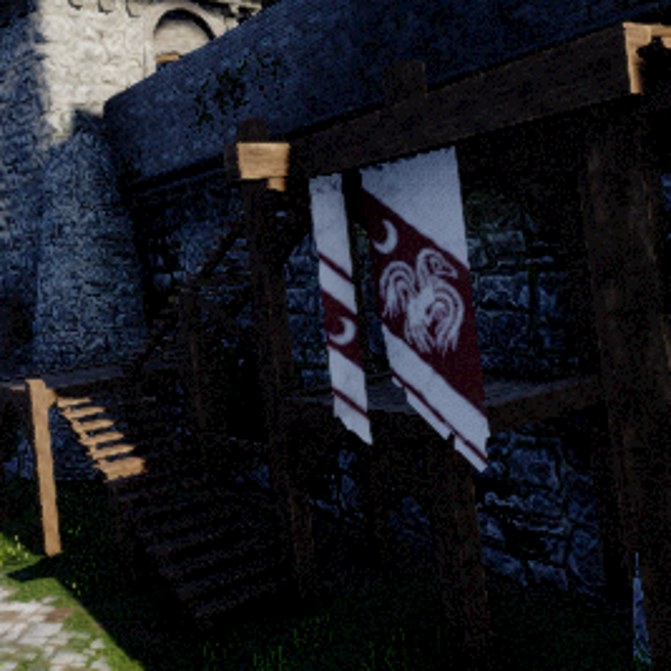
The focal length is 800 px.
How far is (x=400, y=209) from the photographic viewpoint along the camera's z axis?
24.1 feet

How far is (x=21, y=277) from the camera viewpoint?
22.2 meters

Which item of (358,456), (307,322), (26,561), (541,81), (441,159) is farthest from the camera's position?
(307,322)

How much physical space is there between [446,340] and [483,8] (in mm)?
6718

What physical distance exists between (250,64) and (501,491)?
9.36 meters

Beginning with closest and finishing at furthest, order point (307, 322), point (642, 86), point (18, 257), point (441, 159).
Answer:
point (642, 86) → point (441, 159) → point (307, 322) → point (18, 257)

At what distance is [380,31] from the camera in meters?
13.3

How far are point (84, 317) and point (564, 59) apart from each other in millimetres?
16797

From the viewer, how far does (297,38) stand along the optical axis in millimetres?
14832

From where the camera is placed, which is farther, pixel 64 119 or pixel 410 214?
pixel 64 119

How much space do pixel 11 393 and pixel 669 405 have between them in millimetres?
12905

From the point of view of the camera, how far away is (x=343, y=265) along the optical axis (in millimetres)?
7821

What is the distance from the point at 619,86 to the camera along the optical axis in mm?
5042

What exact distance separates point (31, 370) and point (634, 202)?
20287 millimetres

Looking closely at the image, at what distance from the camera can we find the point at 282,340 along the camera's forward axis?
11.7 meters

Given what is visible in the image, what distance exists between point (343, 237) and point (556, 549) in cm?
732

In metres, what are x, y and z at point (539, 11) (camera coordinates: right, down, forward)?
(2.71, -4.50, 11.14)

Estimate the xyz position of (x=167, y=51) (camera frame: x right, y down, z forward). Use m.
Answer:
(-5.22, -8.84, 23.46)

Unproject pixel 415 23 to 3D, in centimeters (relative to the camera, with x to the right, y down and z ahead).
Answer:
(123, -504, 1271)

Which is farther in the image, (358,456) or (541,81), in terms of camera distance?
(358,456)

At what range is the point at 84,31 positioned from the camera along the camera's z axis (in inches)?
818

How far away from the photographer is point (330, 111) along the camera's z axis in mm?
14472

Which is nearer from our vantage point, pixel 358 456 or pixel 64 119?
pixel 358 456
